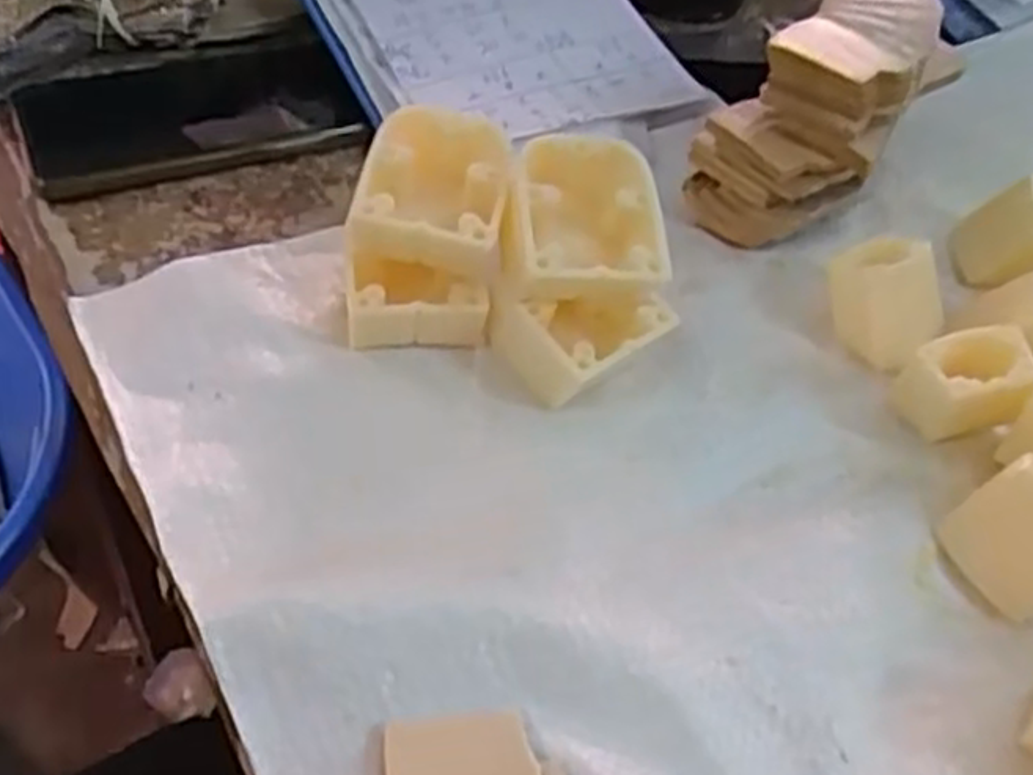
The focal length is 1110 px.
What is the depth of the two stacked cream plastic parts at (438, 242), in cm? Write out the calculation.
Endpoints: (440, 108), (408, 346)
Physical size ≈ 8.6 cm
Size in pixels = √((440 − 408)² + (346 − 108)²) = 240 px
Distance = focal length × physical size ÷ size in pixels = 1110 × 8.6 ÷ 240 = 39.8 cm
